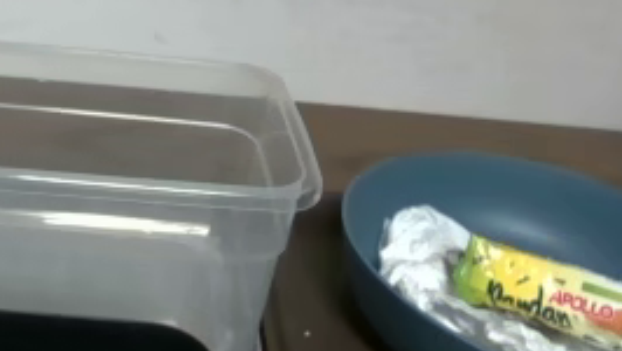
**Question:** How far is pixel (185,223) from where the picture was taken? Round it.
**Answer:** It's about 28 centimeters away.

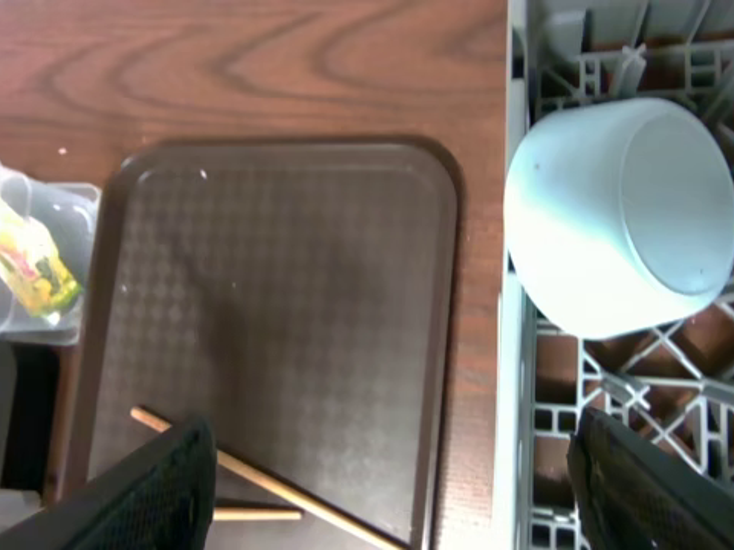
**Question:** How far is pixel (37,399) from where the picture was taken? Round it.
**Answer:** It's about 42 centimeters away.

